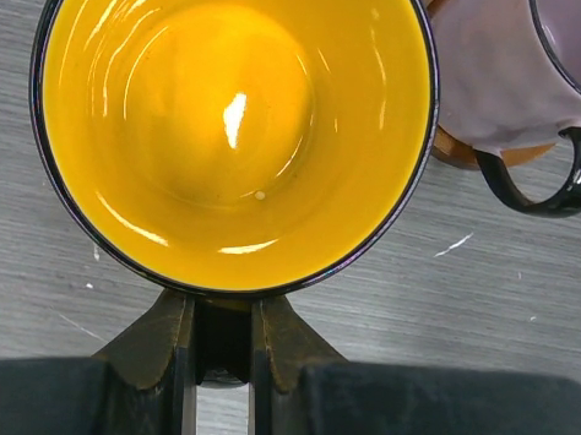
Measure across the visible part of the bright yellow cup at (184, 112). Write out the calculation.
Physical span: about 8.6 cm
Opposite edges: (32, 112), (435, 112)
Span in the image = 435 - 32 = 403 px
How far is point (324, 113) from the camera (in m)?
0.132
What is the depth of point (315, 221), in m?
0.120
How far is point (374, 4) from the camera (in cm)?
10.7
